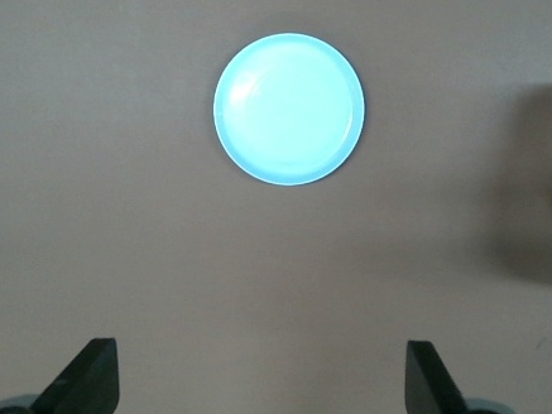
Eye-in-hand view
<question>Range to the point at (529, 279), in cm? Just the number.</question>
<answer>63.6</answer>
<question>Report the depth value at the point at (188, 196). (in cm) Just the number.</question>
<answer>64.3</answer>
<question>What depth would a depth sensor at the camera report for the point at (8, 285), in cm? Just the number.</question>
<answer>67.9</answer>
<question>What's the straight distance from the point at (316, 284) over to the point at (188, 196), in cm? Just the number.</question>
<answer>20.4</answer>
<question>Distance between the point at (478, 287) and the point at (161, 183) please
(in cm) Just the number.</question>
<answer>43.8</answer>
